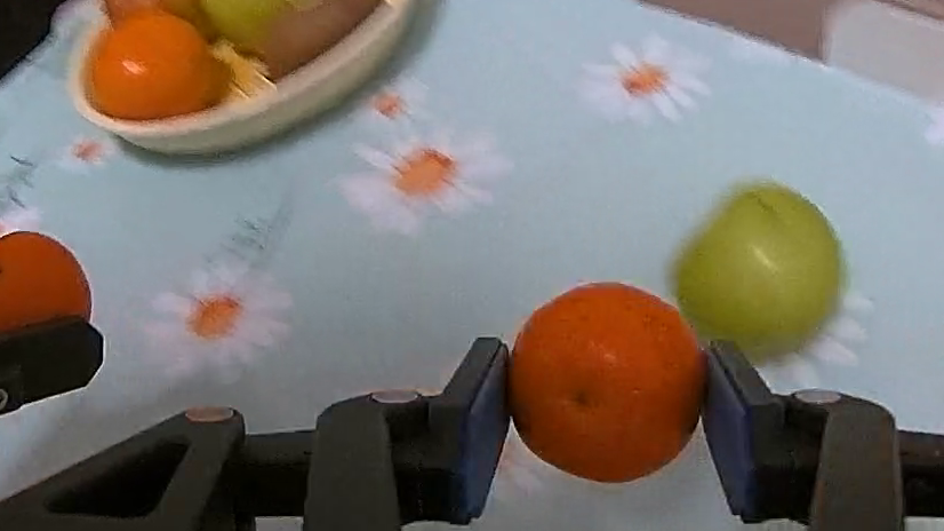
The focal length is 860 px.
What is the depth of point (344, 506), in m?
0.072
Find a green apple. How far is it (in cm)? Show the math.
Position in the image: (761, 271)
Edges: (704, 223), (821, 325)
Size in the image = √((821 - 704)² + (325 - 223)²) = 155 px
Actual size ≈ 4.6 cm
Distance from the camera = focal length · actual size / size in the image = 860 · 4.6 / 155 = 25.5 cm
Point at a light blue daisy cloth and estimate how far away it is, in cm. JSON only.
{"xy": [545, 137], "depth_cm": 35.5}
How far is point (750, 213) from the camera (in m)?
0.249
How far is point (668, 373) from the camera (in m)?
0.123
